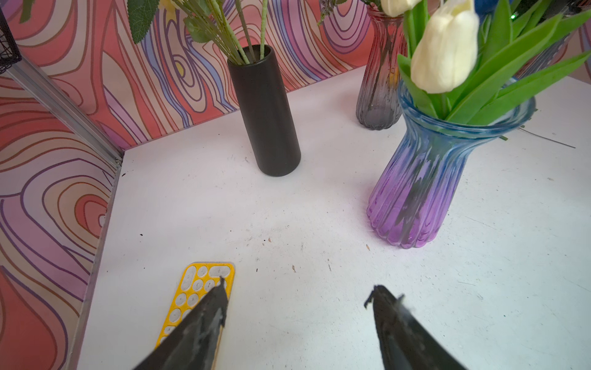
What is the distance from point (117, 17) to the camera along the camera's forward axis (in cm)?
42.9

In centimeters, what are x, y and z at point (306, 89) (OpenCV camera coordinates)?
(3.0, -26.2, 62.5)

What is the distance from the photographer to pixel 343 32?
613mm

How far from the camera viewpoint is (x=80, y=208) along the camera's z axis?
1.447 ft

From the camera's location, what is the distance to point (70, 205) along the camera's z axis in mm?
424

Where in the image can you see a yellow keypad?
[205, 288]

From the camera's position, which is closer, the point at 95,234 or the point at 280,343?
the point at 280,343

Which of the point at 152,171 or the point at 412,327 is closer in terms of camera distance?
the point at 412,327

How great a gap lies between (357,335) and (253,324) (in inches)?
5.48

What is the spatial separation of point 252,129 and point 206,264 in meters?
0.225

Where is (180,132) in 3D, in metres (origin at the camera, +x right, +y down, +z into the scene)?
(-0.326, -0.129, 0.580)

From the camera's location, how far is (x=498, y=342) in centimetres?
24.3

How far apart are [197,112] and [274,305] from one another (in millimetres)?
537

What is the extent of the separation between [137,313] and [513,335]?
20.01 inches

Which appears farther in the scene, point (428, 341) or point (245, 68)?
point (245, 68)

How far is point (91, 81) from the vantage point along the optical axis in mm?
476

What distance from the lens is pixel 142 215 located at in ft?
1.402

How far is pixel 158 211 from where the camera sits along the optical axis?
428 millimetres
